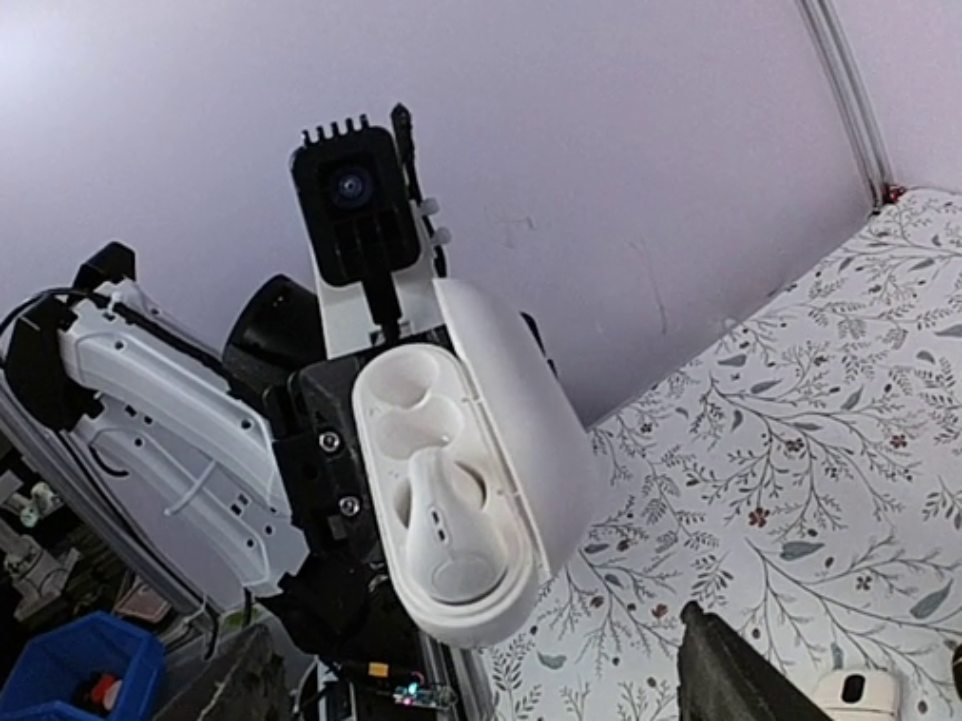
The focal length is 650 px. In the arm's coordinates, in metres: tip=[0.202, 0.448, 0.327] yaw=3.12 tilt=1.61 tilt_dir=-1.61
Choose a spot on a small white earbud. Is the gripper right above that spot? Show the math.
Small white earbud: pixel (455, 545)
Going straight down, the gripper lands at: (480, 655)
Error right in the image ≈ 0.006 m (measured parallel to the ground, though from here the point appears left of the landing spot)
Error up in the image ≈ 0.007 m
Image right, in the arm's axes = (cos(yaw), sin(yaw)) = (cos(3.12), sin(3.12)) = (-1.000, 0.022)
Image up, in the arm's axes = (-sin(yaw), cos(yaw)) = (-0.022, -1.000)
Move = error right * image right + error up * image up = 0.006 * (-1.000, 0.022) + 0.007 * (-0.022, -1.000) = (-0.006, -0.007) m
New position = tip + move = (0.202, 0.448) + (-0.006, -0.007) = (0.196, 0.441) m
Distance to move = sqrt((-0.006)^2 + (-0.007)^2) = 0.009 m
Lined up (within 0.02 m)? 0.009 < 0.02, so yes
